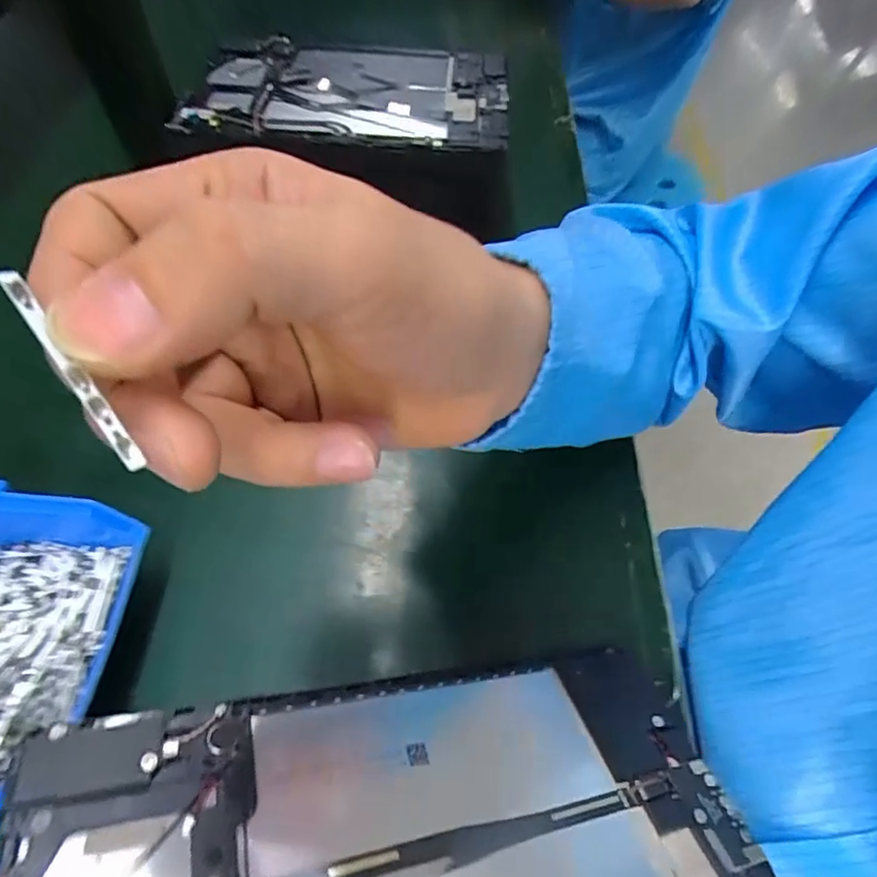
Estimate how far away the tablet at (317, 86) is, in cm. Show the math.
Edge pixels: (179, 105), (508, 123)
Real size ≈ 27.0 cm
Size in the image = √((508 - 179)² + (123 - 105)²) = 329 px
Focal length ≈ 570 px
Distance from the camera = focal length × real size / size in the image = 570 × 27.0 / 329 = 46.8 cm
